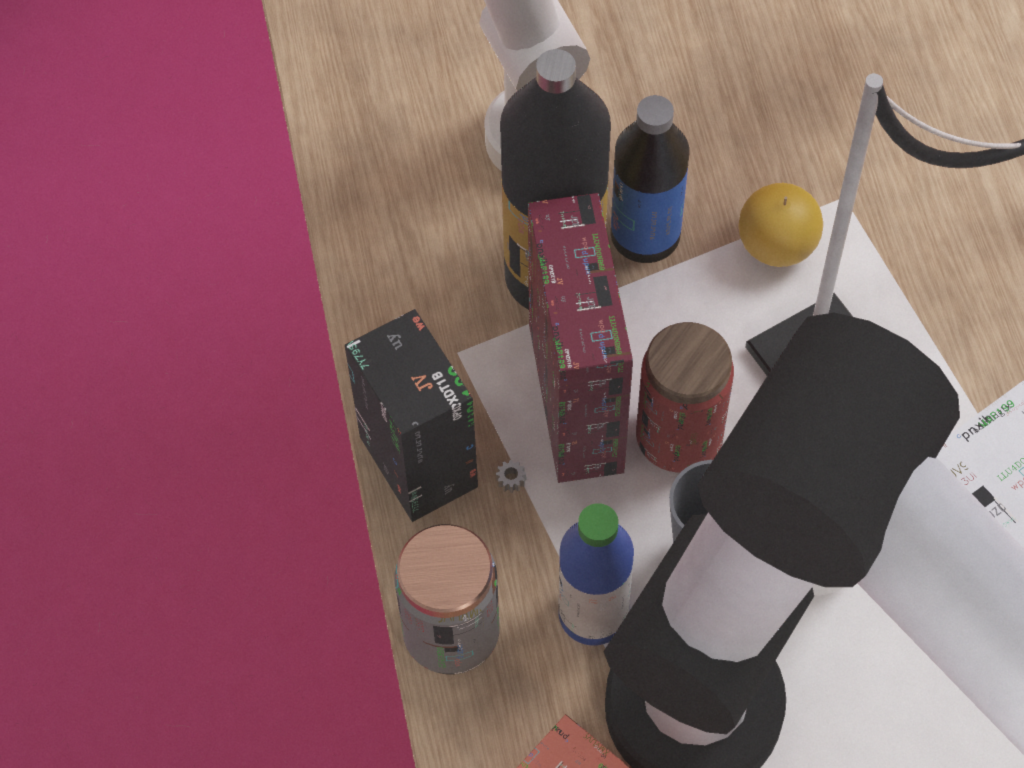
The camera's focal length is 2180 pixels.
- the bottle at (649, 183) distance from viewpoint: 1.83 metres
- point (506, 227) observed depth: 1.84 metres
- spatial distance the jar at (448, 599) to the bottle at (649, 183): 0.41 metres
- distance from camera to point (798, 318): 1.90 metres
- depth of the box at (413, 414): 1.69 metres
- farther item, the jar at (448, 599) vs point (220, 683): point (220, 683)
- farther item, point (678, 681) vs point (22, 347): point (22, 347)
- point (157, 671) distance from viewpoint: 2.71 metres
